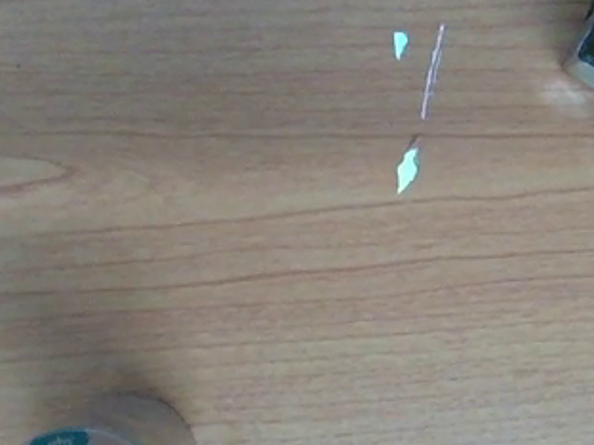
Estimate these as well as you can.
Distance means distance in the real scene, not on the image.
Straight-line distance, the point at [39, 179] to the point at [400, 115]: 10.7 centimeters.
In camera coordinates, the point at [400, 115] has a depth of 22.5 centimeters.
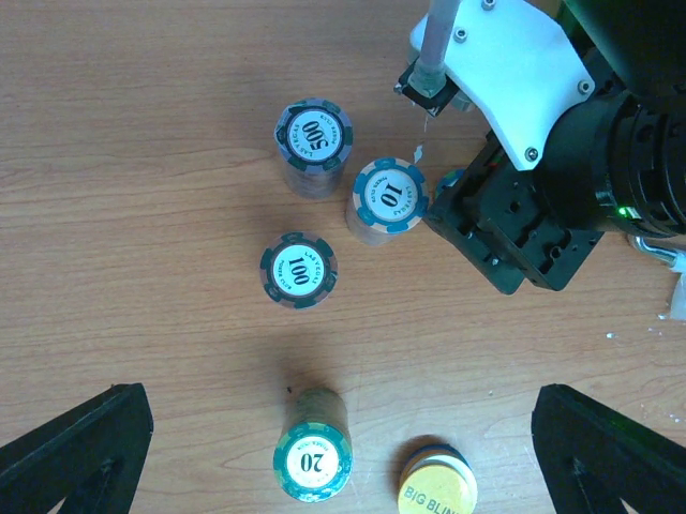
Straight-line distance, the point at [137, 308] to the point at [624, 258]: 33.8 centimeters.
In camera coordinates, the point at [624, 258] has a depth of 29.6 centimeters.
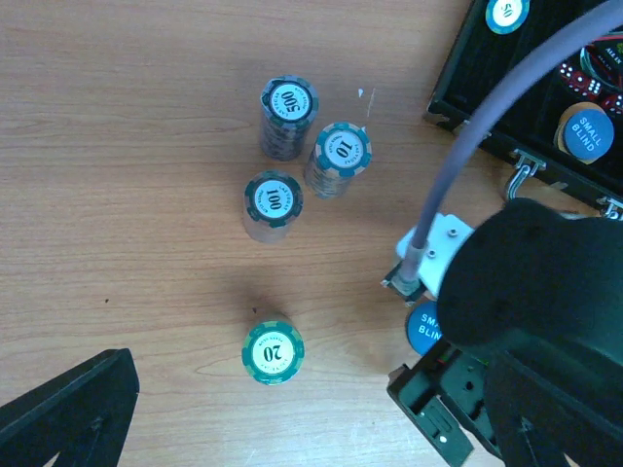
Straight-line distance, the point at [332, 143] to the point at [174, 399]: 22.6 centimeters.
In camera coordinates, the point at [230, 332] has a depth of 30.4 centimeters.
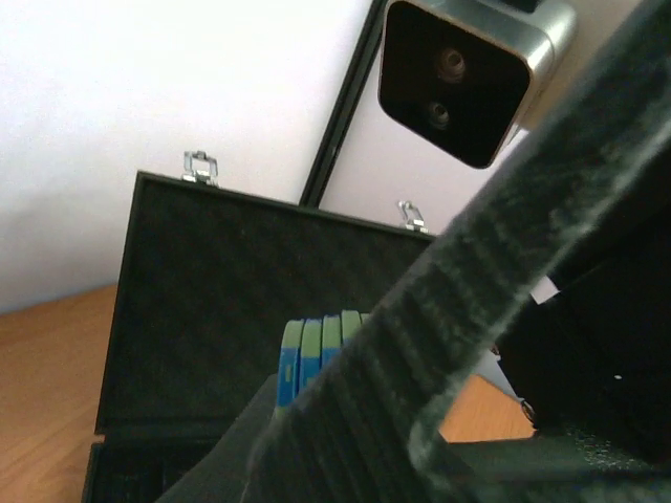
Straight-line distance, the point at [246, 305] to the point at [69, 408]: 18.5 centimeters.
In camera coordinates, the point at [232, 121] has a depth of 54.4 centimeters.
